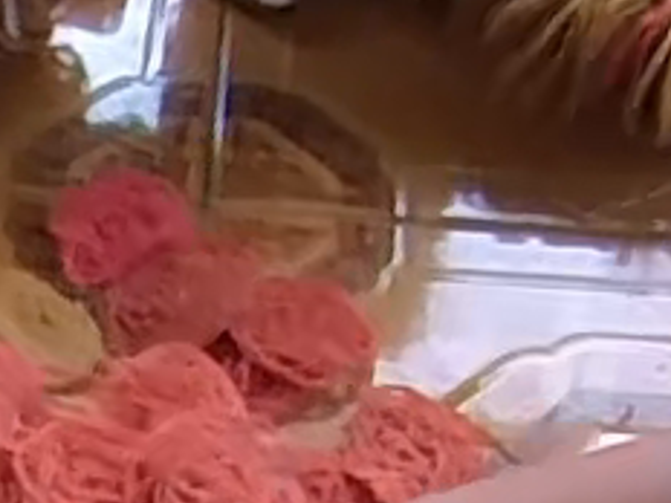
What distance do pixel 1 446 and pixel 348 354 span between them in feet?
0.514

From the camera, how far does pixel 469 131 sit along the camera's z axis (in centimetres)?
79.7

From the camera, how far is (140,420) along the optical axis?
644 millimetres

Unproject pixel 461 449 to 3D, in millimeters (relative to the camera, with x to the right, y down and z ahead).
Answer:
(47, 75, 685)

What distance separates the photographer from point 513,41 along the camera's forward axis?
79.6cm

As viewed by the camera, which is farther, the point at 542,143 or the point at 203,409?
the point at 542,143

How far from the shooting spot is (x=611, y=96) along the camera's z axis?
791 mm

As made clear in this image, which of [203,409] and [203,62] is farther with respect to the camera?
[203,62]

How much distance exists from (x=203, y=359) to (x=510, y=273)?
6.54 inches

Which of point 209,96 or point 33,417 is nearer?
point 33,417

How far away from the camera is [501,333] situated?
76.9 cm

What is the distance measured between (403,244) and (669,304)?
0.114 metres

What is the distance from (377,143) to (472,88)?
0.175 feet

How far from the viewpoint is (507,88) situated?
0.809 meters

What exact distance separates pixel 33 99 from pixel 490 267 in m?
0.221

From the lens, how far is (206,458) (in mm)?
637

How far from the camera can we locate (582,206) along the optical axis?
789 mm

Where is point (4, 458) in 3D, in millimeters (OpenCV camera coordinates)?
(-115, 72, 614)

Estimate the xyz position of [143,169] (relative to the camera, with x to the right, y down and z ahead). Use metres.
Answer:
(-0.085, -0.037, 0.788)

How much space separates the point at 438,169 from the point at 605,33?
0.307 ft

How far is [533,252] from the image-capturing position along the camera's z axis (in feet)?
2.582
